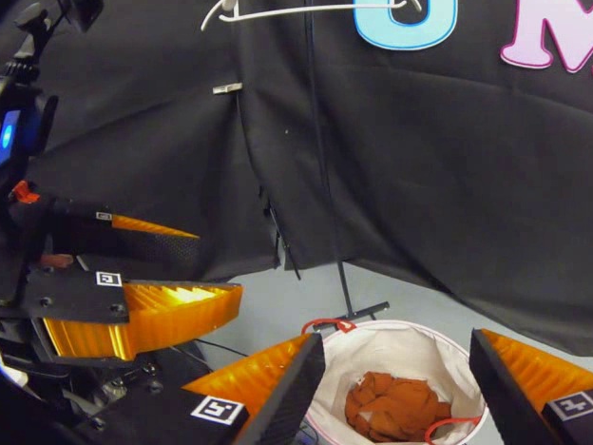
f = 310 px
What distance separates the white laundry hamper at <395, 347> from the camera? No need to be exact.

69 cm.

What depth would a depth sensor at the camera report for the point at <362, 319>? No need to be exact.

114 cm.

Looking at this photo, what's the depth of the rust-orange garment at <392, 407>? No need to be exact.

69 cm.

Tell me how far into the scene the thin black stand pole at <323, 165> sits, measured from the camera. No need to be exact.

74 cm.

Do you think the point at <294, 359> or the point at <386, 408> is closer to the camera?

The point at <294, 359>.

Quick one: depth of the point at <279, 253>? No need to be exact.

145 cm.

